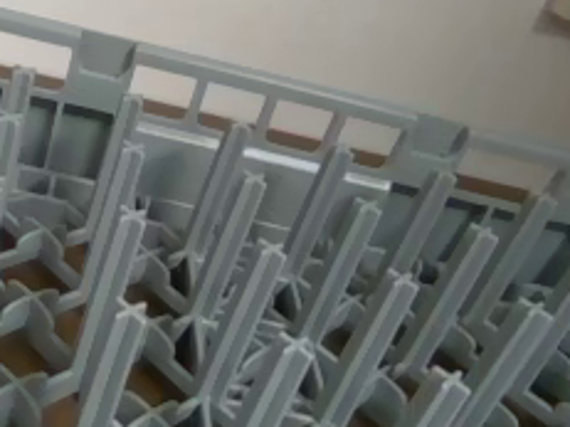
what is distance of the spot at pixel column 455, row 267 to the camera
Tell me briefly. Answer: The spot at pixel column 455, row 267 sits about 44.0 cm away.
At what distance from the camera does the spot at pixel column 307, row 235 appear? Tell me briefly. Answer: Approximately 46.2 cm.
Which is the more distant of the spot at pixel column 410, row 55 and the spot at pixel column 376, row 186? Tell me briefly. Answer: The spot at pixel column 410, row 55 lies farther out.
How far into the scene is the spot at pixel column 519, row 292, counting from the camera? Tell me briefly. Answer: It's 53.4 cm away.
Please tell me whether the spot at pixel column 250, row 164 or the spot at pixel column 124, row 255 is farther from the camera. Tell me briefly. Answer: My answer is the spot at pixel column 250, row 164.
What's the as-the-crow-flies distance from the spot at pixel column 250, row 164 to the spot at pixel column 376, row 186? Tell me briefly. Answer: Just about 7.7 cm.
